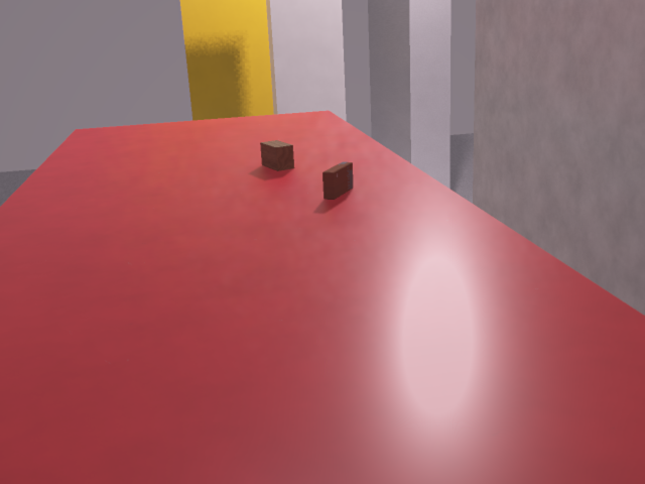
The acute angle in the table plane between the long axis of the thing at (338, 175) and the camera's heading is 26°.
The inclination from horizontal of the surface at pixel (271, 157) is 90°.
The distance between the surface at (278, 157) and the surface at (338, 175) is 17.6cm.
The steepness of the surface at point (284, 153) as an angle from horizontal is 90°.
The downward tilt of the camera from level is 18°.
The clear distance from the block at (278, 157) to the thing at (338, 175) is 13.9cm.
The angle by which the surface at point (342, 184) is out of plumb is 0°.
